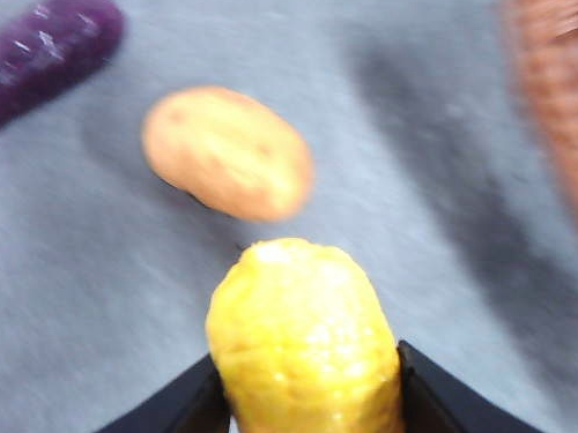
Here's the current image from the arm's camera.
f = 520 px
After a left-right flip of the image, is the potato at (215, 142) to the left or right of the purple skin?
Answer:
left
If a cursor that belongs on the purple skin sat on the potato instead, which way would it be off, right or left?
Answer:
right
After a quarter turn clockwise of the image, which of the purple skin or the potato lies closer to the left edge?
Answer:
the potato
